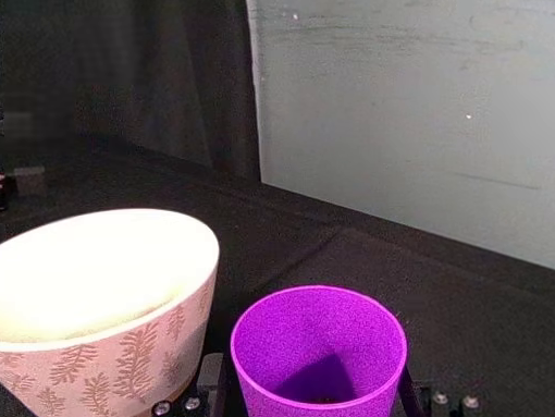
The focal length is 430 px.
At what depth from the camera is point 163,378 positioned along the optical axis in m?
0.209

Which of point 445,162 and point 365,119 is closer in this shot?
point 445,162

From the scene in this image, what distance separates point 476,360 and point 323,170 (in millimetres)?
597

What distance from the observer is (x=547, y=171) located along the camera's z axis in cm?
57.5

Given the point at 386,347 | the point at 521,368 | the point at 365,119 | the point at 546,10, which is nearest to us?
the point at 386,347

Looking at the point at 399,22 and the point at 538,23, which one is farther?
the point at 399,22

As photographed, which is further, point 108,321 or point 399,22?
point 399,22

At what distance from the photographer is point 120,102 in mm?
808

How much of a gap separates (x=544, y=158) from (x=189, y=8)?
0.636 m

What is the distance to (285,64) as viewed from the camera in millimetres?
804

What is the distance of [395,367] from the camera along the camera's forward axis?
0.138m

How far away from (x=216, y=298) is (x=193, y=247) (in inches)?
2.85

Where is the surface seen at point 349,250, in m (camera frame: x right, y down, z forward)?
(0.063, 0.037, 0.371)

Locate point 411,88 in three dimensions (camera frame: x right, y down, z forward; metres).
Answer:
(0.208, -0.185, 0.659)

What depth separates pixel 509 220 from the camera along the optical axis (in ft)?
2.071

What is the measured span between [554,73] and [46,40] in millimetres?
766

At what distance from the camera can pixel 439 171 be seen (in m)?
0.677

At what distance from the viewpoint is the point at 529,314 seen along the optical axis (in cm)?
28.8

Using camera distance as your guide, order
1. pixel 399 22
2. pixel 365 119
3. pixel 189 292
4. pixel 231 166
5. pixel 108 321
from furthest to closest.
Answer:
pixel 231 166
pixel 365 119
pixel 399 22
pixel 108 321
pixel 189 292

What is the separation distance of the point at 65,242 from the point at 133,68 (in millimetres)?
604

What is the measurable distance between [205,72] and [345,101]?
27.7 centimetres

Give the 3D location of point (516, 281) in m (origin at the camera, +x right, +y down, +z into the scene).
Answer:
(0.180, 0.055, 0.318)

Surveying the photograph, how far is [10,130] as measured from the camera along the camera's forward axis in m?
0.343
